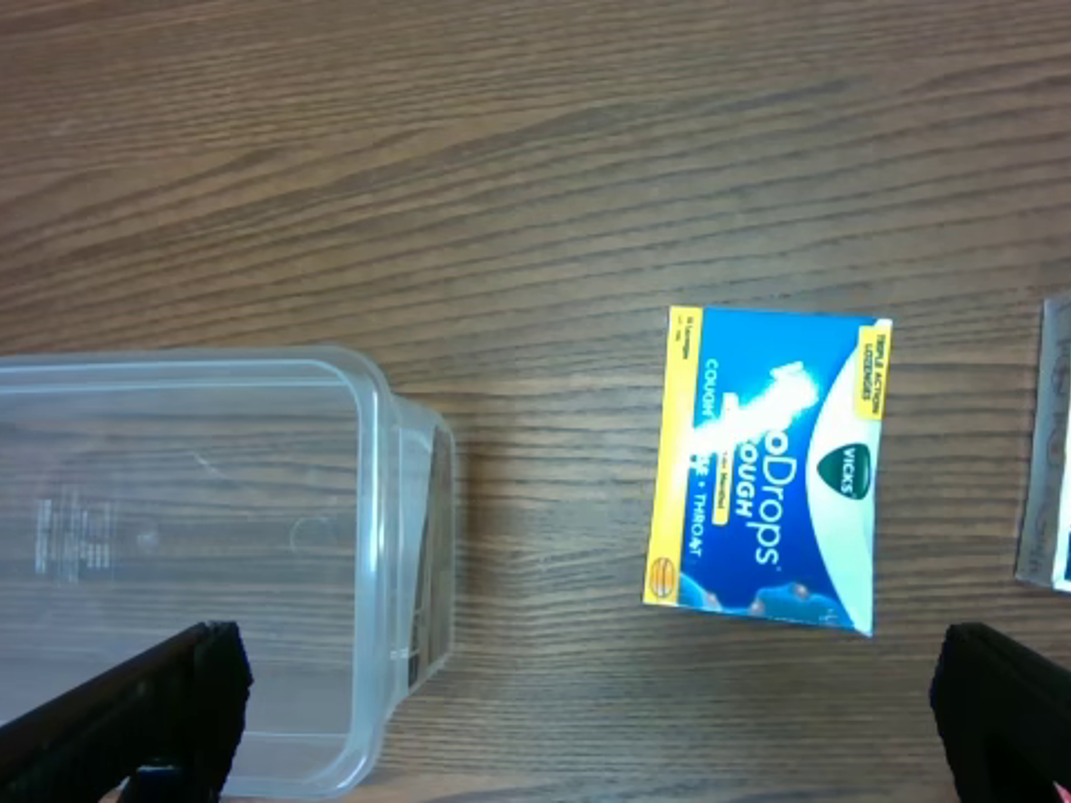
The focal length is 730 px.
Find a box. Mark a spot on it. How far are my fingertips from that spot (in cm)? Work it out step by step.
Where the fingertips would meet: pixel (578, 664), depth ≈ 9.5 cm
Box: pixel (777, 375), depth ≈ 26.6 cm
Forward = object depth - fingertip depth = 26.6 - 9.5 = 17.1 cm
Right of the fingertips ≈ 7.2 cm
Down from the fingertips ≈ -4.3 cm
Distance = √(forward² + right² + down²) = √(17.1² + 7.2² + (-4.3)²) = 19.0 cm
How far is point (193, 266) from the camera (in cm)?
34.9
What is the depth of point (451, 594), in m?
0.31
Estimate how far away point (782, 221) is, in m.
0.30
